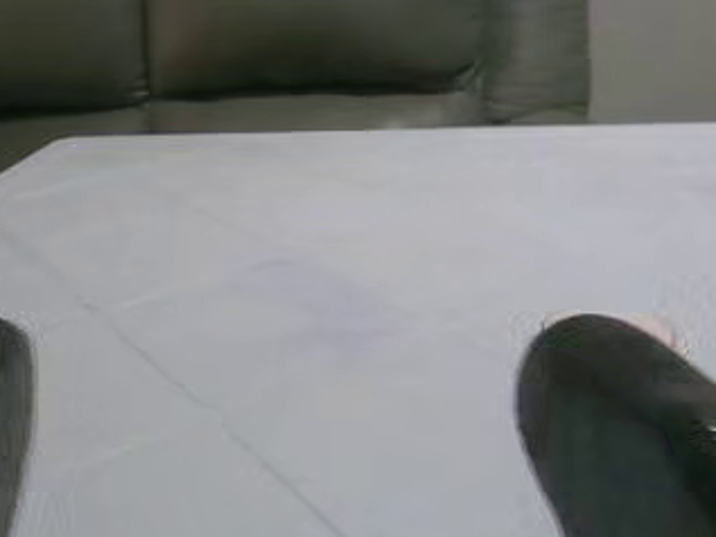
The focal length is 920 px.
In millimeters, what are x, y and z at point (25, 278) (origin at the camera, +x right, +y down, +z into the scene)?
(-167, 5, 443)

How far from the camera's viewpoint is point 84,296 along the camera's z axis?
41.9cm

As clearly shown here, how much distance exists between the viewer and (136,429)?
30.2 cm

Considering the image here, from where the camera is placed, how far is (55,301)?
41.6 centimetres

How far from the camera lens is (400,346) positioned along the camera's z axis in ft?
1.209

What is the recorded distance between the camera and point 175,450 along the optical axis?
29.1cm

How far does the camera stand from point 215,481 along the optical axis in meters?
0.274

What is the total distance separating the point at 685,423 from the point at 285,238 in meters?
0.432

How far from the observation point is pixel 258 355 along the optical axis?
0.360 meters

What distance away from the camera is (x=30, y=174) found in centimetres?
66.2

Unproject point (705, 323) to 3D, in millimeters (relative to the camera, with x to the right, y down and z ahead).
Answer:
(136, 23, 391)

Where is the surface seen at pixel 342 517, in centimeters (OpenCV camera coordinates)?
(-0.5, 7.0, 25.9)

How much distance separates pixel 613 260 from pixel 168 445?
0.830 feet

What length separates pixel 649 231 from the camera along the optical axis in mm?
503
